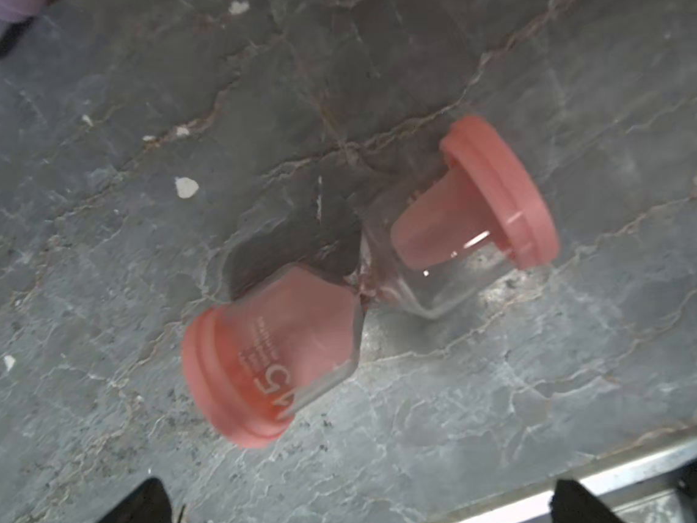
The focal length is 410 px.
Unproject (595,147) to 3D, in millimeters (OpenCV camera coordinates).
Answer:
(81, -35, 130)

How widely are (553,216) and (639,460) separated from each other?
0.099 meters

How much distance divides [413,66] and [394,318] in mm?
79

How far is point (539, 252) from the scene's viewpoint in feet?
0.331

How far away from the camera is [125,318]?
6.20 inches

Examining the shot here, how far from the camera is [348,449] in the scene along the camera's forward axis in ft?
0.535

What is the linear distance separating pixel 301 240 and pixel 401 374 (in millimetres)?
60

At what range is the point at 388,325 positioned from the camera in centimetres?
15.0

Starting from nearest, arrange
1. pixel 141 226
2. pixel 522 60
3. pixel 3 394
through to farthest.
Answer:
1. pixel 522 60
2. pixel 141 226
3. pixel 3 394

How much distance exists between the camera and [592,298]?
0.141m

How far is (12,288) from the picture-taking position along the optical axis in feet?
0.519

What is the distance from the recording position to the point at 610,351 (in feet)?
0.476

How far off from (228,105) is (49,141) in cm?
6.3

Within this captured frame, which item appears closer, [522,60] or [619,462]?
[522,60]

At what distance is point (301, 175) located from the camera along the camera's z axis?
14.0 centimetres

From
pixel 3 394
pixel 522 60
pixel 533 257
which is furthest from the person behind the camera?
pixel 3 394

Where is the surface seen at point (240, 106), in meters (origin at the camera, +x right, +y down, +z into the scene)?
(-0.035, -0.047, 0.136)

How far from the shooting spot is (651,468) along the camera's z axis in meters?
0.154

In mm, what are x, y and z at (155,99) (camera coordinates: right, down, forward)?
(-63, -49, 138)

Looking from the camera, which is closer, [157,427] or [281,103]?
[281,103]

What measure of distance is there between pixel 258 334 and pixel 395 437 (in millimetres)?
77

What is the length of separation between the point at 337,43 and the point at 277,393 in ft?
0.331

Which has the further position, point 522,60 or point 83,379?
point 83,379
